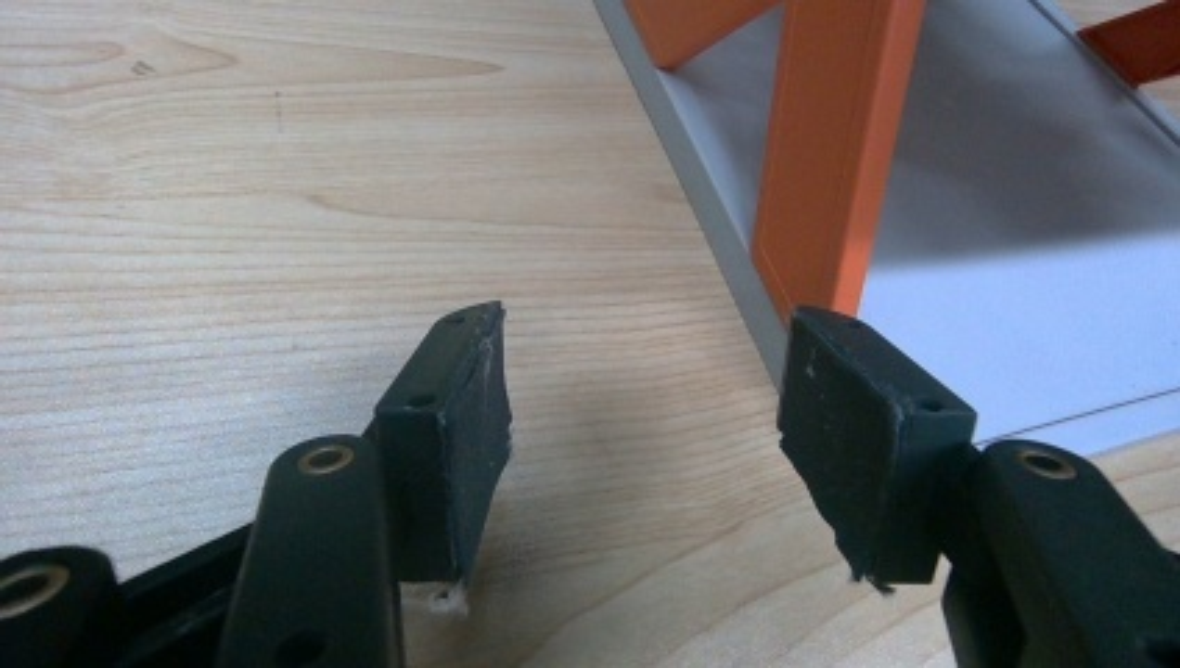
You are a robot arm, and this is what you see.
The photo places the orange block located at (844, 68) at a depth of 0.115 metres.
